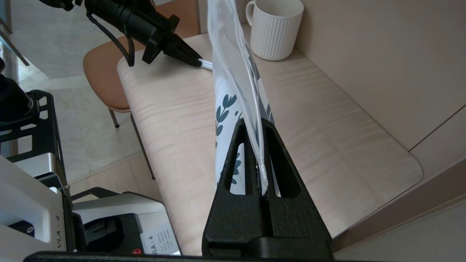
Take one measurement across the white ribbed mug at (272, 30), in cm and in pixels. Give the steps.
Real size ≈ 8.6 cm
Endpoints: (251, 30), (297, 30)
Size in the image = 297 - 251 = 46 px
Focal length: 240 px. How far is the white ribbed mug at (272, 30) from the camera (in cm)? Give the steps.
Distance from the camera = focal length * real size / size in the image = 240 * 8.6 / 46 = 44.9 cm
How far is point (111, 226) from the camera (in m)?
0.803
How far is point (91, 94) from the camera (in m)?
1.511
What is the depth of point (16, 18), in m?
2.064
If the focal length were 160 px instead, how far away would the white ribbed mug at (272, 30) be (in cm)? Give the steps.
Distance from the camera = focal length * real size / size in the image = 160 * 8.6 / 46 = 29.9 cm
